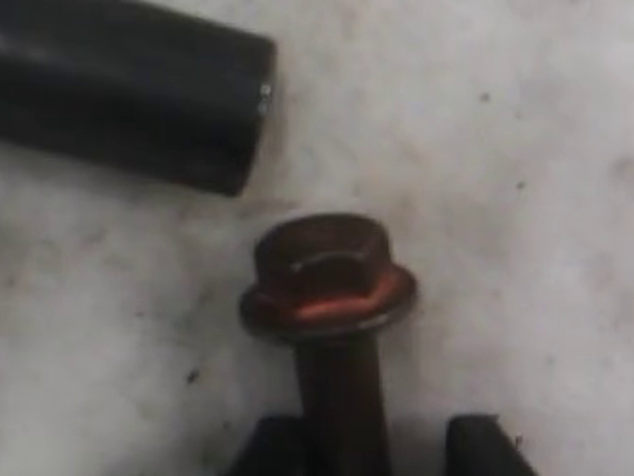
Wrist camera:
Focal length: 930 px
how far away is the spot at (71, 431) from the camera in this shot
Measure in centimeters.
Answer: 11.6 centimeters.
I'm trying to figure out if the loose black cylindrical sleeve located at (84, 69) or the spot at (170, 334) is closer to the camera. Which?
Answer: The loose black cylindrical sleeve located at (84, 69).
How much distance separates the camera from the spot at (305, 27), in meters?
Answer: 0.107 meters.
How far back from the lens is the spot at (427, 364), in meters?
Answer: 0.120 meters.
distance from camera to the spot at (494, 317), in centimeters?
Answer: 11.9 centimeters.
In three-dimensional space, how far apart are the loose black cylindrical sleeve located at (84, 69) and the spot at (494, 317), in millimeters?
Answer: 59 millimeters.
